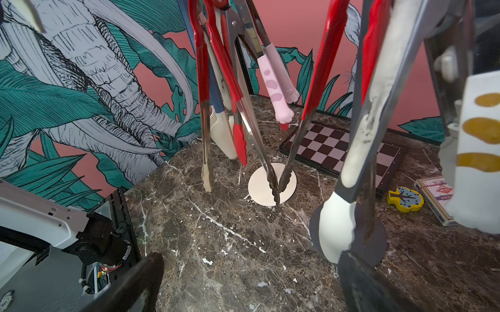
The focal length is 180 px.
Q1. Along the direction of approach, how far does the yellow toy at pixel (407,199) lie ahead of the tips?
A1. Approx. 22.7 cm

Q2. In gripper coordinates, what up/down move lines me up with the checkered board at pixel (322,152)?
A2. Down 11.0 cm

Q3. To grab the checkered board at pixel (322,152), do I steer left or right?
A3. Right

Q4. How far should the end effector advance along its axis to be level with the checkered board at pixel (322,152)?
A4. Approx. 38.3 cm

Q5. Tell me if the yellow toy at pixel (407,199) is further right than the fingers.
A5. Yes

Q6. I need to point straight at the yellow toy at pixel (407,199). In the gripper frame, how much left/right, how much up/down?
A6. Right 32.4 cm / down 13.9 cm

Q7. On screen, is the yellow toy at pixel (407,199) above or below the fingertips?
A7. Above

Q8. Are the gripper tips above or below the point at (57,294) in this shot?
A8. Above

